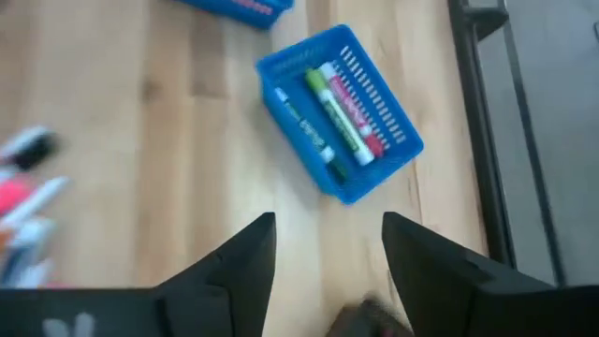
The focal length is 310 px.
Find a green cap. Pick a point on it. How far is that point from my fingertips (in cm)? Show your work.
Where the fingertips would meet: pixel (330, 222), depth ~ 10.9 cm
Green cap: pixel (316, 82), depth ~ 33.7 cm
Ahead = object depth - fingertip depth = 33.7 - 10.9 = 22.8 cm
Right of the fingertips ~ 0.7 cm
Down from the fingertips ~ -11.5 cm
Total distance = sqrt(ahead**2 + right**2 + down**2) = sqrt(22.8**2 + 0.7**2 + (-11.5)**2) = 25.5 cm
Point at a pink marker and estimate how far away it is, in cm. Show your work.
Location: (338, 88)
Edge pixels: (323, 64), (381, 155)
Apparent size = sqrt((381 - 323)**2 + (155 - 64)**2) = 108 px
True size ~ 12.0 cm
Distance = focal length * true size / apparent size = 310 * 12.0 / 108 = 34.4 cm
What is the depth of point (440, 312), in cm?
7.1
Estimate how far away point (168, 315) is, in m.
0.037
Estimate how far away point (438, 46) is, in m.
0.423
